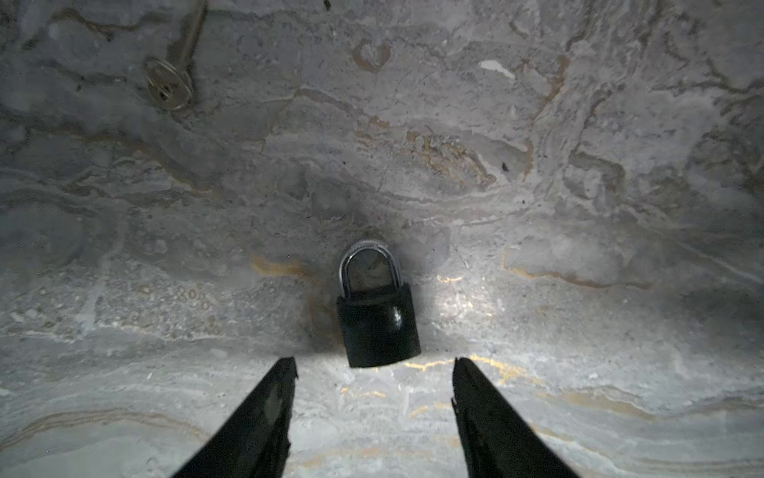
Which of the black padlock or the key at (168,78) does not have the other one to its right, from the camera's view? the black padlock
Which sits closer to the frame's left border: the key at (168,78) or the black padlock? the key
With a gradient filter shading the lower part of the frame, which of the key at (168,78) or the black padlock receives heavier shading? the black padlock
